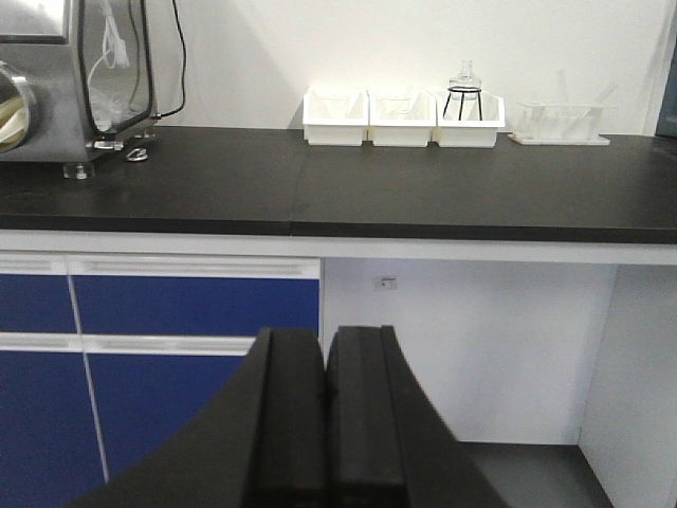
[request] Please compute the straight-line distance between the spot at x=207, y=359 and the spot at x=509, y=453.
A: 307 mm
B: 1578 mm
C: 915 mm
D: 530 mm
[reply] C
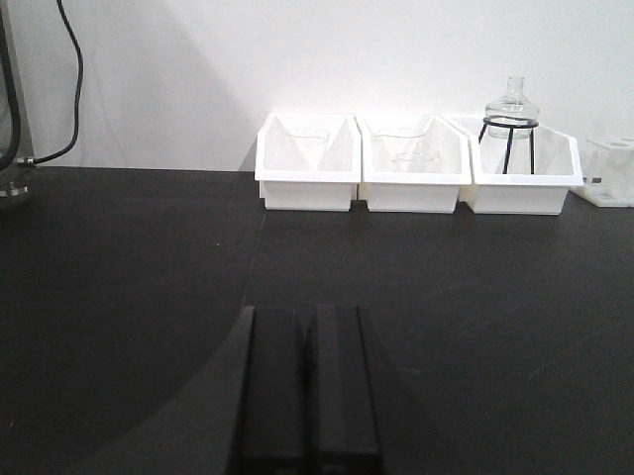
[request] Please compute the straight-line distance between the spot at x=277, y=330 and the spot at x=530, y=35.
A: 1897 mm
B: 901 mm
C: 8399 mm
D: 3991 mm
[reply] B
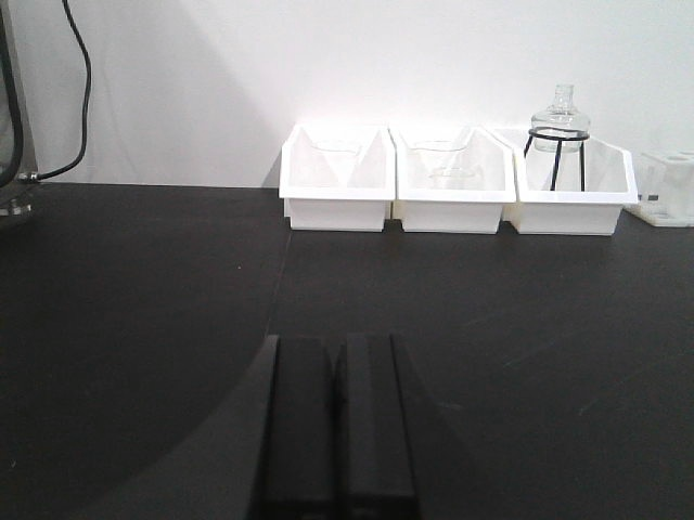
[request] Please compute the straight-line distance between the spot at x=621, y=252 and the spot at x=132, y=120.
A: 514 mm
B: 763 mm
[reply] B
